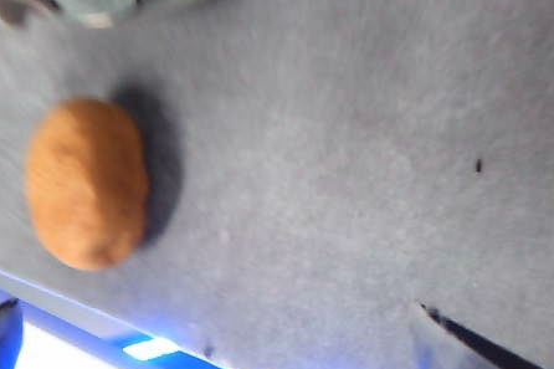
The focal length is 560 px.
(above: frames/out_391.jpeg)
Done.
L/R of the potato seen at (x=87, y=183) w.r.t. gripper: Left.
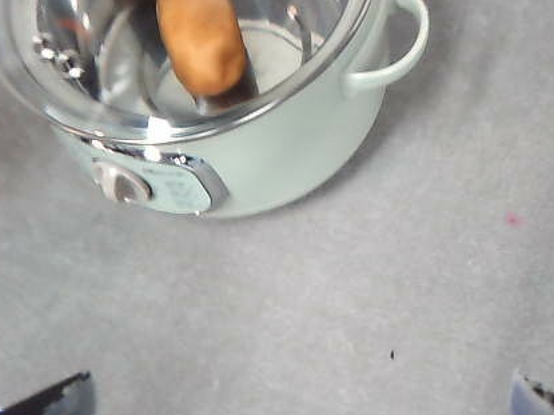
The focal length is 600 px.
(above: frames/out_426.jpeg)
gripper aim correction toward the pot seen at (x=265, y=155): Left by 30 mm / up by 5 mm.
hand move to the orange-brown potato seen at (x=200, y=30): Left by 72 mm / up by 78 mm / forward by 303 mm.
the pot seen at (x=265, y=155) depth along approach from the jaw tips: 262 mm.
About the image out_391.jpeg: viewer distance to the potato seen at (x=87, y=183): 281 mm.
